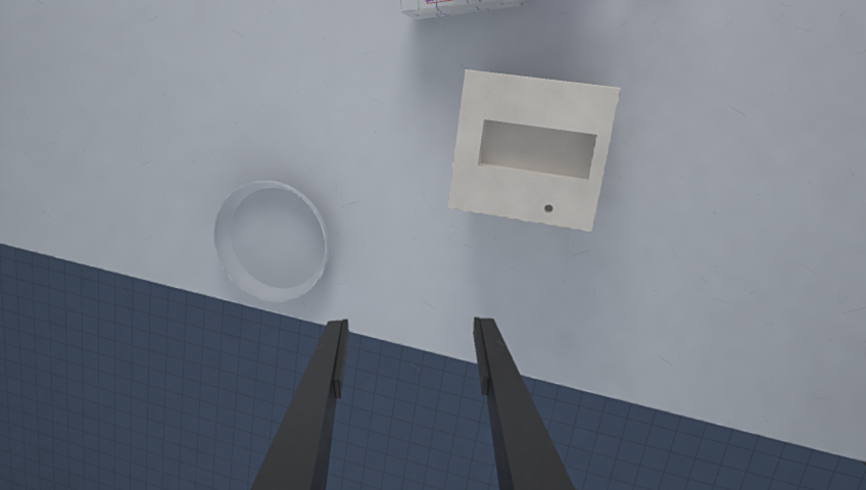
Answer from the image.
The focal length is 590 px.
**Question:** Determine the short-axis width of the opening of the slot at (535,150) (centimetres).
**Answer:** ~3 cm

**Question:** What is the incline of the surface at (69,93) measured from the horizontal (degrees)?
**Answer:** ~0°

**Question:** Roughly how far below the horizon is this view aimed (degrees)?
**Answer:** ~70°

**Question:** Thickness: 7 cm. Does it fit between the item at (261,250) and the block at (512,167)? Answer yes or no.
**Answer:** Yes

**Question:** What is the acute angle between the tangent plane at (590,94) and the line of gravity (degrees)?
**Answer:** ~90°

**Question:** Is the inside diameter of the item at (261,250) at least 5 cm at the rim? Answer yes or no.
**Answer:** Yes

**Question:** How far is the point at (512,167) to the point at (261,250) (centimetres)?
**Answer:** ~22 cm

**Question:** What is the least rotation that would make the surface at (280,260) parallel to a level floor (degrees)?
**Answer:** ~0°

